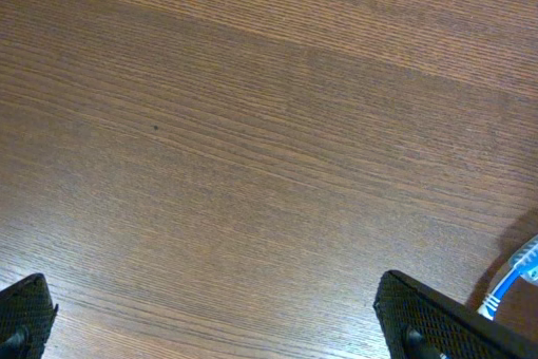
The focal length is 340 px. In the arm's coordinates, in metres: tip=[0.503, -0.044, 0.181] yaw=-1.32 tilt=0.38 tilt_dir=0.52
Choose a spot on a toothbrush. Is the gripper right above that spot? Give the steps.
Toothbrush: pixel (532, 260)
Where the gripper would land: (241, 190)
Gap right in the image ≈ 0.216 m
Gap up in the image ≈ -0.045 m
Image right, in the arm's axes = (cos(yaw), sin(yaw)) = (cos(-1.32), sin(-1.32)) = (0.248, -0.969)
Image up, in the arm's axes = (-sin(yaw), cos(yaw)) = (0.969, 0.248)
Move = gap right × image right + gap up × image up = 0.216 × (0.248, -0.969) + (-0.045) × (0.969, 0.248) = (0.010, -0.220) m
Target = tip + move = (0.503, -0.044) + (0.010, -0.220) = (0.513, -0.264) m
Distance to move = √(0.010² + (-0.220)²) = 0.220 m
Lined up (within 0.02 m)? 0.220 ≥ 0.02, so no
